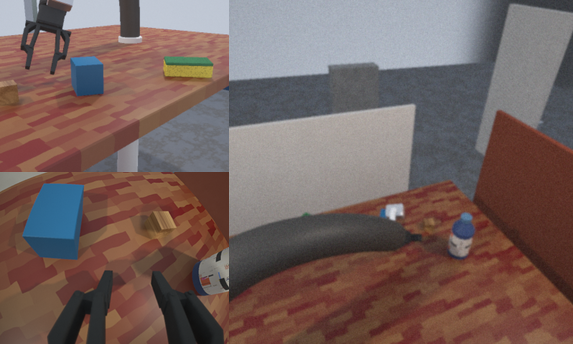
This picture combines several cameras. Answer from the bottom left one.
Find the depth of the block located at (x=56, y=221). The camera is 9.4 centimetres from the block located at (x=56, y=221).
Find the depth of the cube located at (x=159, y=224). The camera is 15.1 centimetres from the cube located at (x=159, y=224).
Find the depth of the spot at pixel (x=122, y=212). The camera is 18.0 centimetres from the spot at pixel (x=122, y=212).
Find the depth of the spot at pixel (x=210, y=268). The camera is 13.7 centimetres from the spot at pixel (x=210, y=268).
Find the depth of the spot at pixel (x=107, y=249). The camera is 15.6 centimetres from the spot at pixel (x=107, y=249).
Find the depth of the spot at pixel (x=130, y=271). The camera is 15.3 centimetres from the spot at pixel (x=130, y=271).
